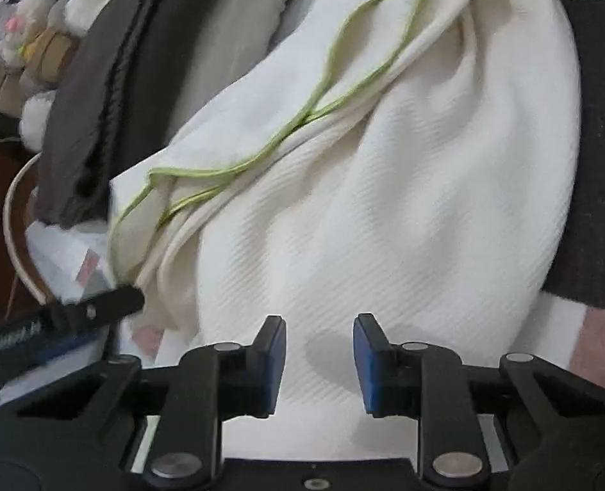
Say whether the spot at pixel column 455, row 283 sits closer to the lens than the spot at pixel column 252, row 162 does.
Yes
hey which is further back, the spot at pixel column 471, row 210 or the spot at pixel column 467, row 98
spot at pixel column 467, row 98
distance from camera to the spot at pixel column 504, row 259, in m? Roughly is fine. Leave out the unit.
0.19
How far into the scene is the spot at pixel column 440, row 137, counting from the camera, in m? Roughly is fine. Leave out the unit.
0.21
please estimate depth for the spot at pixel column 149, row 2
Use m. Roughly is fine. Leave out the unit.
0.34
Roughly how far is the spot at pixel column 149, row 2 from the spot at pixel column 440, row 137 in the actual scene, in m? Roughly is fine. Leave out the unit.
0.27
